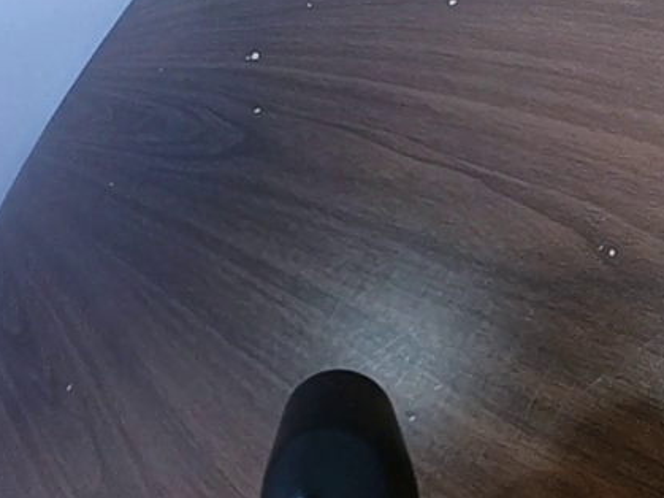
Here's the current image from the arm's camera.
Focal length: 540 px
Prompt: Is the spot at pixel (209, 191) or the spot at pixel (633, 19) the nearer one?
Response: the spot at pixel (633, 19)

Prompt: Camera-wise, the spot at pixel (124, 129) or the spot at pixel (381, 436), which is closer?
Response: the spot at pixel (381, 436)

Prompt: Give the depth of the spot at pixel (642, 271) relative to the camera. Round it. Write numbers in words.
Response: six inches

Prompt: What is the Euclidean distance between the spot at pixel (316, 176) and the spot at pixel (642, 271)? Round it. Write numbers in words.
Response: six inches

Prompt: Checking: how far is the spot at pixel (633, 19) from the spot at pixel (333, 226)? Round it. Write numbers in words.
Response: six inches

Prompt: Along the viewing direction, how far away is the spot at pixel (316, 176)? Round it. Write numbers in words.
Response: ten inches

